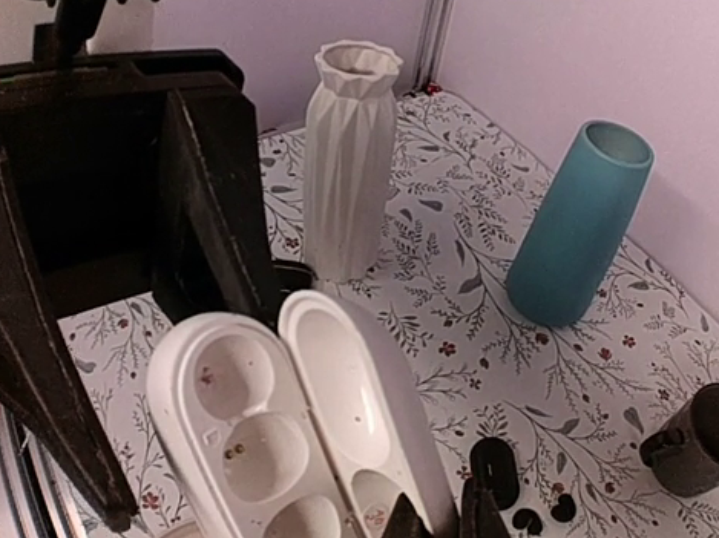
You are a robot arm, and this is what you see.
**Question:** whats the distance to the ribbed white vase from the gripper fingers
Roughly is fine.
**Answer:** 36 cm

